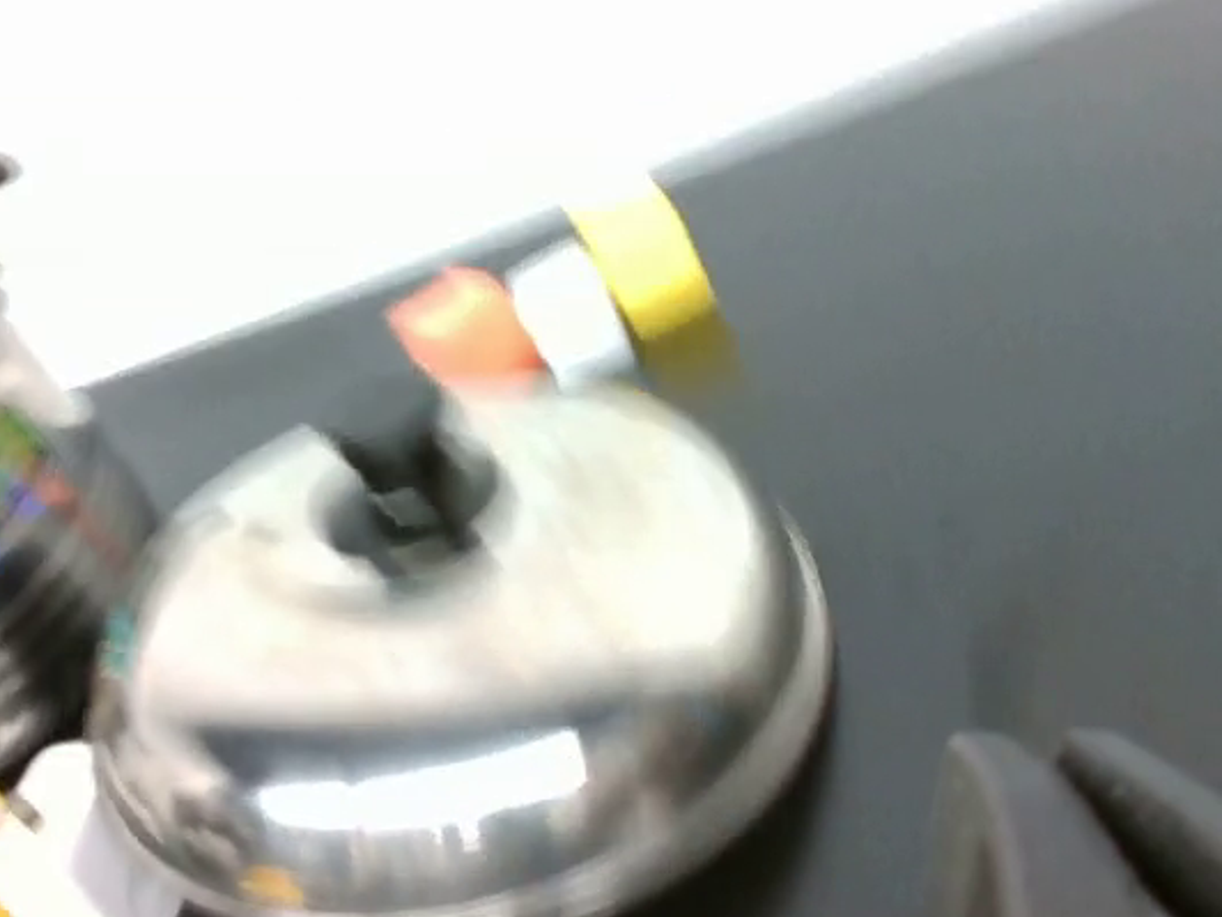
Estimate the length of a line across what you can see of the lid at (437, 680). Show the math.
Real size ≈ 18.9 cm
Endpoints: (149, 854), (752, 492)
Size in pixels = √((752 - 149)² + (854 - 492)²) = 703 px
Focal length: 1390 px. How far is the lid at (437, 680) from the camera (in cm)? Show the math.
Distance from the camera = focal length × real size / size in pixels = 1390 × 18.9 / 703 = 37.4 cm
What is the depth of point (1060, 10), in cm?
62.0
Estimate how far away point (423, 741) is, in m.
0.33
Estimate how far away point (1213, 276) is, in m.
0.45
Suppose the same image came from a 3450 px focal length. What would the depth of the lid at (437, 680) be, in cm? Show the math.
Distance from the camera = focal length × real size / size in pixels = 3450 × 18.9 / 703 = 92.8 cm
